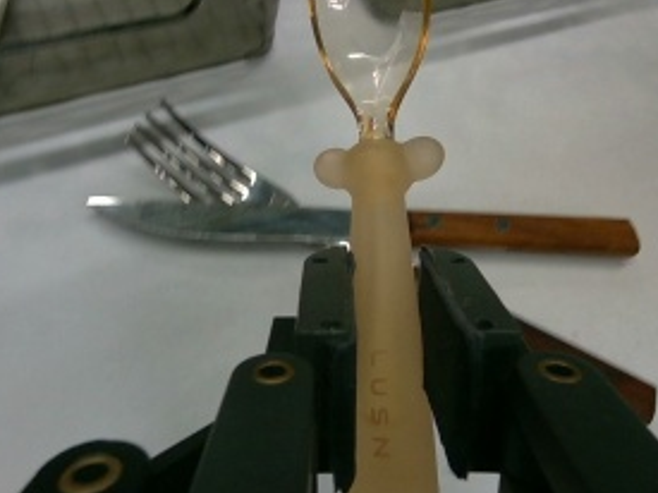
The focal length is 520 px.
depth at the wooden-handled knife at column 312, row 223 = 18cm
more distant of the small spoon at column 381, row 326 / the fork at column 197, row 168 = The fork
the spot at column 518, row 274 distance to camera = 20cm
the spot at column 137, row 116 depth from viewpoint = 19cm
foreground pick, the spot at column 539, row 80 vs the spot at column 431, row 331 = The spot at column 431, row 331
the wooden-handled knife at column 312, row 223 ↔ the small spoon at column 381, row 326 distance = 10cm
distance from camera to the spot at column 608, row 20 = 27cm
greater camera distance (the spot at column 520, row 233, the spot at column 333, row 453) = The spot at column 520, row 233
